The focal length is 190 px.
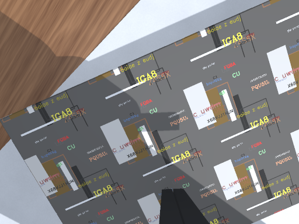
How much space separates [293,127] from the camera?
13.4 cm

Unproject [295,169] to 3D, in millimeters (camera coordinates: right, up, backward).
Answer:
(108, -43, -140)

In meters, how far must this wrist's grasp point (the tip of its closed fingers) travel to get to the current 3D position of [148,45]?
0.107

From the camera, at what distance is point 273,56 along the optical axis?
0.124 m

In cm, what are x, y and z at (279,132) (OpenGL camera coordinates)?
(9.2, -1.5, -13.4)

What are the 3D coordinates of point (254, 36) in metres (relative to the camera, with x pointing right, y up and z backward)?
(0.067, 0.048, -0.121)

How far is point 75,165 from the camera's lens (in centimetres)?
12.8

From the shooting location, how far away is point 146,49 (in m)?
0.141

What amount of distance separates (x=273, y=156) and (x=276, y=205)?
4.0 centimetres

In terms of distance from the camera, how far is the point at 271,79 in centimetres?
12.7

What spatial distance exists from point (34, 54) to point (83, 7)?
4.9 centimetres

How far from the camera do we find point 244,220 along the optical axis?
144mm

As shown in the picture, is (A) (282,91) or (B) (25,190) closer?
(A) (282,91)

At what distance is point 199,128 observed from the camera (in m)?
0.129

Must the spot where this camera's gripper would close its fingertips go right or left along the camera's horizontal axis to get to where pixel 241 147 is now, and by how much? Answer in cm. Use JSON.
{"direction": "right", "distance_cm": 4.9}

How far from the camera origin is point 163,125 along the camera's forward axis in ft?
0.417

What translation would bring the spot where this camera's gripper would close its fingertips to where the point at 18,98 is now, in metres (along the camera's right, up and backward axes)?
(-0.114, 0.066, -0.010)

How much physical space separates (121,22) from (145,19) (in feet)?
0.058

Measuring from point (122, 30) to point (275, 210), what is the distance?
0.179 m

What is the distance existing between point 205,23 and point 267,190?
13.4 centimetres

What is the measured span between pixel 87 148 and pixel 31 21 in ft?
0.324

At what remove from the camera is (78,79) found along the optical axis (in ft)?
0.465
